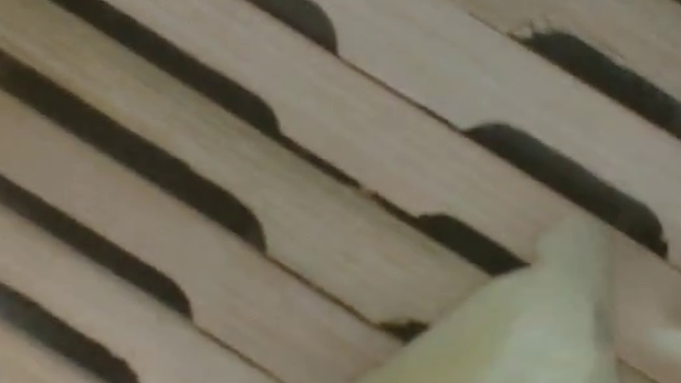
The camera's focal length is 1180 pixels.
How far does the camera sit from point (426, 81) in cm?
15.6
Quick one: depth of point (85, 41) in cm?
17.0
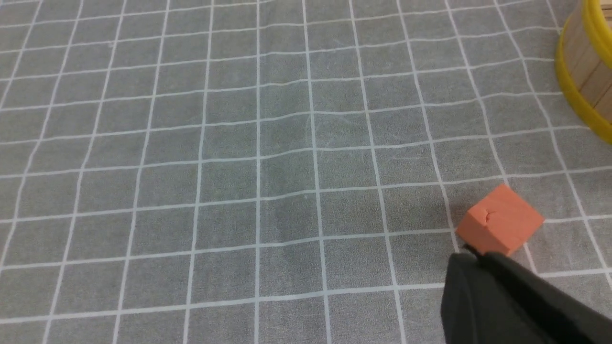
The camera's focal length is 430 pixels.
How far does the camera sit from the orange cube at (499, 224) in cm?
27.4
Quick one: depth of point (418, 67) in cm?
39.4
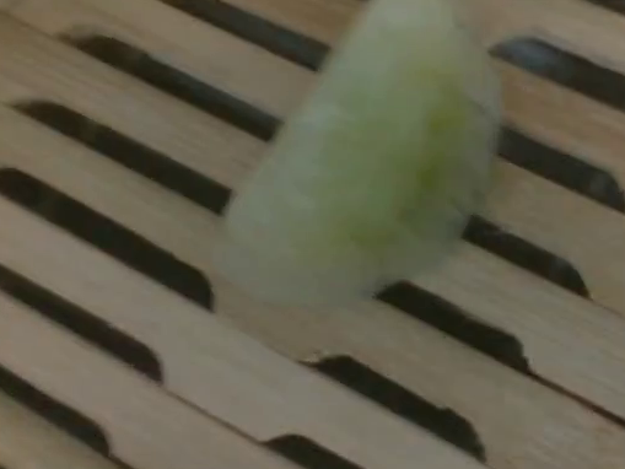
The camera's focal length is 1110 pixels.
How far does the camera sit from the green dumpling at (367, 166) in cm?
17.5
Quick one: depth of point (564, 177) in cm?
17.8
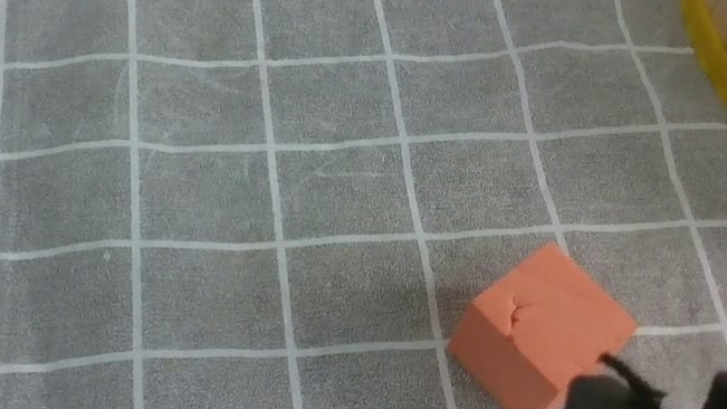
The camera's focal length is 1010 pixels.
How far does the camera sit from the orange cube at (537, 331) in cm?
29.1
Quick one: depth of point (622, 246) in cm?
35.2
